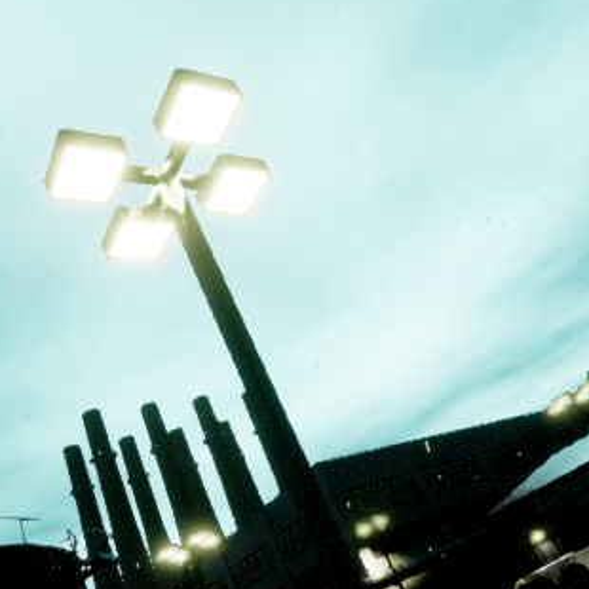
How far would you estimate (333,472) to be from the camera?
136ft

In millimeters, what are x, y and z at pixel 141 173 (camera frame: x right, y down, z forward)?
(-1628, -1248, 6387)

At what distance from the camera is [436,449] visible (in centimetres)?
4835

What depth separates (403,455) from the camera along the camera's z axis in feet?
150

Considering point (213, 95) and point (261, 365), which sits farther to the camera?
point (213, 95)

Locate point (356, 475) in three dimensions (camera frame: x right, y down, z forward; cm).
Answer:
(418, 1281, 4217)

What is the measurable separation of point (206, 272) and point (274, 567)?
145ft

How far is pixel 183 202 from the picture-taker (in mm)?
6400

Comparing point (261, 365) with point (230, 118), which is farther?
point (230, 118)

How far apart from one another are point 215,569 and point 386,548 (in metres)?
19.0

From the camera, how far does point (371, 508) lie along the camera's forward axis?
4115 centimetres

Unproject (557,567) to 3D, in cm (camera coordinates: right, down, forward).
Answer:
(1376, 1447, 3204)

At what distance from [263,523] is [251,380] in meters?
43.7

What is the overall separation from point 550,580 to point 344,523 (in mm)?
12156

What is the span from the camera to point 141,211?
698 cm

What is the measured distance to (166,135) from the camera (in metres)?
6.08

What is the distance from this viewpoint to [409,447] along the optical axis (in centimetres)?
4689

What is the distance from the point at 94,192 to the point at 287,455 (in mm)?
3378

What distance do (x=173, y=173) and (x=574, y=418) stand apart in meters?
64.3

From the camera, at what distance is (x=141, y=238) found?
280 inches
